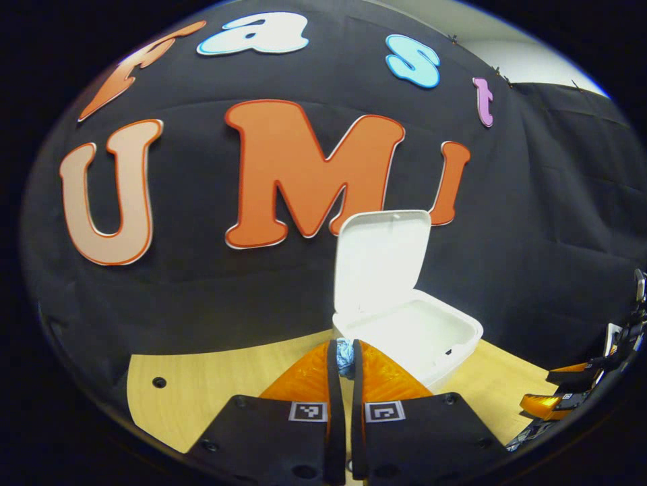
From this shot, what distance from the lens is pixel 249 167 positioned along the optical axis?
0.328 metres

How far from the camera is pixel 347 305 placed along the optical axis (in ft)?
1.158

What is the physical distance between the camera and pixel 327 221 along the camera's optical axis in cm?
44.3

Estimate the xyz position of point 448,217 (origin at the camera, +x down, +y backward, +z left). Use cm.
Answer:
(-9.8, -60.1, -39.6)

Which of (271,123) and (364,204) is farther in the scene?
(364,204)

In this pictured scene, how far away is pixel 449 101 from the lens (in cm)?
40.7

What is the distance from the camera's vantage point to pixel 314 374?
91 mm

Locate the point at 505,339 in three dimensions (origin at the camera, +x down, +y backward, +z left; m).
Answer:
(0.512, -0.632, -0.827)

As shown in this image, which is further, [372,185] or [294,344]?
[294,344]

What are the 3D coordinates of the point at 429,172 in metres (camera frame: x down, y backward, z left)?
(-0.218, -0.498, -0.278)

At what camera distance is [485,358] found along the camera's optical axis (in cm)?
36.2

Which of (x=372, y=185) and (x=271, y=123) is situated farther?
(x=372, y=185)

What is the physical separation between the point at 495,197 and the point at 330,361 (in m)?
0.787

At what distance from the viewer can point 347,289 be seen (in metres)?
0.343

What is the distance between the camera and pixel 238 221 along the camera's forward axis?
36.5 centimetres

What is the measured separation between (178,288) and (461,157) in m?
0.845

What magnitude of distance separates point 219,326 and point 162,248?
254 millimetres

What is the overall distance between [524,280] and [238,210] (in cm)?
99.2

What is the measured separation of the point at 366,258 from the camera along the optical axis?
342 mm

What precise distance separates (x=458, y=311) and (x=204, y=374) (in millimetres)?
649

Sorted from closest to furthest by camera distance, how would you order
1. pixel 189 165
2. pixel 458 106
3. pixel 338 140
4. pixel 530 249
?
pixel 189 165
pixel 338 140
pixel 458 106
pixel 530 249

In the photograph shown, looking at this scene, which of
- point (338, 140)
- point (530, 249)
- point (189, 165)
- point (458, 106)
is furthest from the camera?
point (530, 249)

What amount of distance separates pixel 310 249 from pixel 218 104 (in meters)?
0.376
